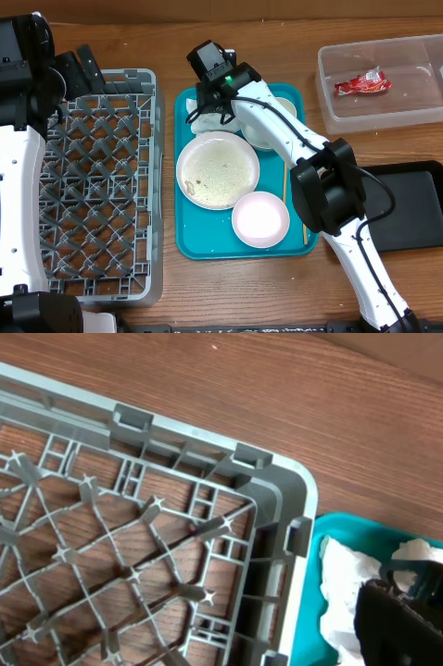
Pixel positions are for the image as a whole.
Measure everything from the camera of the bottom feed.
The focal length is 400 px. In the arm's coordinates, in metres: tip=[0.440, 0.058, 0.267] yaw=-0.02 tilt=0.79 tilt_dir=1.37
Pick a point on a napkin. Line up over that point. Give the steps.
Napkin: at (344, 587)
Spot straight below the gripper: (114, 587)
Error right in the image ≈ 0.213 m
Error up in the image ≈ 0.001 m
Image right, in the arm's axes = (cos(yaw), sin(yaw)) = (cos(-0.02), sin(-0.02)) = (1.000, -0.020)
Image up, in the arm's axes = (-sin(yaw), cos(yaw)) = (0.020, 1.000)
Move = error right × image right + error up × image up = 0.213 × (1.000, -0.020) + 0.001 × (0.020, 1.000) = (0.213, -0.003) m
Target = tip + move = (0.440, 0.058) + (0.213, -0.003) = (0.653, 0.055) m
Length of the move = √(0.213² + (-0.003)²) = 0.213 m
Already lined up (within 0.02 m)? 0.213 ≥ 0.02, so no
